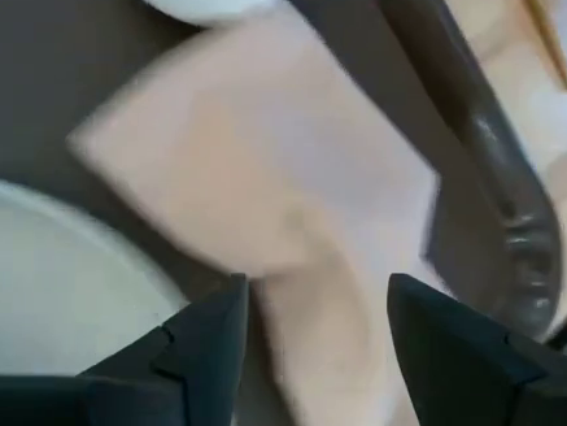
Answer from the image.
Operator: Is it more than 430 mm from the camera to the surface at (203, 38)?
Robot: no
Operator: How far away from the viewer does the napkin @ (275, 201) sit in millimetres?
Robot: 194 mm, roughly.
